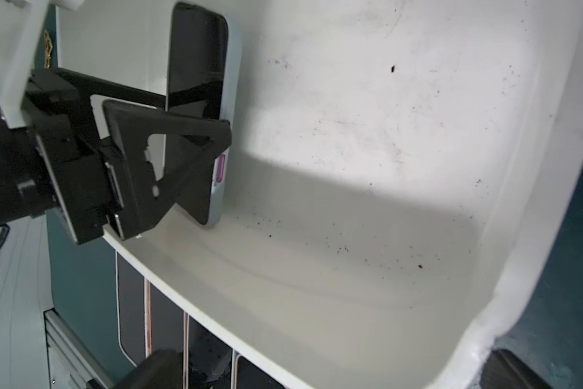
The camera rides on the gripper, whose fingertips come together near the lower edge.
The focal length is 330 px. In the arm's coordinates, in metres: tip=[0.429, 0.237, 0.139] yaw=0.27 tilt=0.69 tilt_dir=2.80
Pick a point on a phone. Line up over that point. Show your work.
Phone: pixel (201, 54)
Where the gripper would land: (438, 263)
Error right in the picture ≈ -0.154 m
Error up in the picture ≈ 0.125 m
Picture right, in the arm's axes = (cos(yaw), sin(yaw)) = (cos(0.27), sin(0.27)) = (0.964, 0.267)
Picture up, in the arm's axes = (-sin(yaw), cos(yaw)) = (-0.267, 0.964)
Move = error right × picture right + error up × picture up = -0.154 × (0.964, 0.267) + 0.125 × (-0.267, 0.964) = (-0.182, 0.079) m
Goal = tip + move = (0.429, 0.237) + (-0.182, 0.079) = (0.247, 0.316) m
Length of the move = √((-0.182)² + 0.079²) = 0.198 m
Already lined up (within 0.02 m)? 0.198 ≥ 0.02, so no
